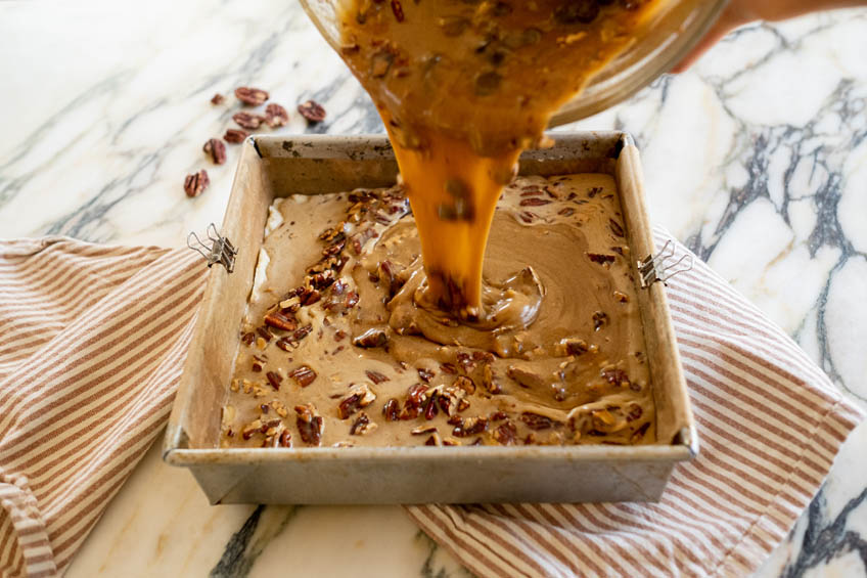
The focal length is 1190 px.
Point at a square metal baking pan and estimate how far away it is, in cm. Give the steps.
Location: (412, 463)
Opposite edges: (195, 332), (686, 394)
Apparent span = sqrt((686 - 195)^2 + (394 - 332)^2) = 495 px
Real span ≈ 22.8 cm
Depth = focal length * real span / apparent span = 1190 * 22.8 / 495 = 54.8 cm
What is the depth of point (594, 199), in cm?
66.5
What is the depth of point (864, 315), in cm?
64.8
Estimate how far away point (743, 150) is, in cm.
75.8
